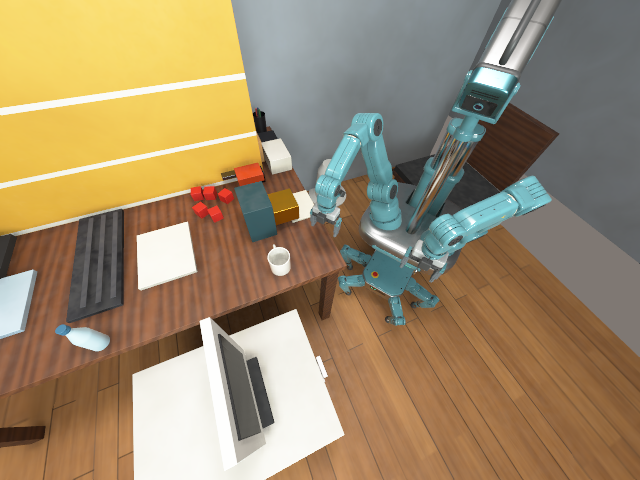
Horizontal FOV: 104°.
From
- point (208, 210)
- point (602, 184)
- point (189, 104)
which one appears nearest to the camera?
point (189, 104)

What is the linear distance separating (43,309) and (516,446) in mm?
2319

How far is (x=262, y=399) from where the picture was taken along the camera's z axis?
3.357ft

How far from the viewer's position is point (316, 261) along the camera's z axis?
111.1cm

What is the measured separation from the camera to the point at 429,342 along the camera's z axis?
1.662 m

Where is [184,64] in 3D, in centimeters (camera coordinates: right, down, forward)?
(-48.6, -62.9, 90.3)

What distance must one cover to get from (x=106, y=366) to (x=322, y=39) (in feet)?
7.664

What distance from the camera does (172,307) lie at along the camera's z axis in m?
0.973

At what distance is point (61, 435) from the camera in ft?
4.369

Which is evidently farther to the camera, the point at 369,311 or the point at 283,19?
the point at 369,311

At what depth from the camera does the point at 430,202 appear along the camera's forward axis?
103.8 cm

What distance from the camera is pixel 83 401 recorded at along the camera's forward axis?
141.9cm

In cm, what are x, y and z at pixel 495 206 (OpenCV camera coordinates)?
(45.9, -8.8, 65.9)

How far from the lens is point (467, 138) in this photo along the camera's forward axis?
0.793 meters

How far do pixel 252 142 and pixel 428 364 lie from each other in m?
1.659

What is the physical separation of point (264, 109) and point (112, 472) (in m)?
2.163

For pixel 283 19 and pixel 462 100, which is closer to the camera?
pixel 462 100

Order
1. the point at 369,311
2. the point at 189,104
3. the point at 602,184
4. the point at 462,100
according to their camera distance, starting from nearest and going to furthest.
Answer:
1. the point at 462,100
2. the point at 189,104
3. the point at 369,311
4. the point at 602,184

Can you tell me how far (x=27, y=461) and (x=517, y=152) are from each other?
3216 millimetres

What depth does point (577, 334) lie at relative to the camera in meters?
1.725

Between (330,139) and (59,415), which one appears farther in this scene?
(330,139)

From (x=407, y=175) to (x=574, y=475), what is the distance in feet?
6.249

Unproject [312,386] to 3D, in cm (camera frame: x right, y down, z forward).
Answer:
(-3.2, 62.9, 108.1)
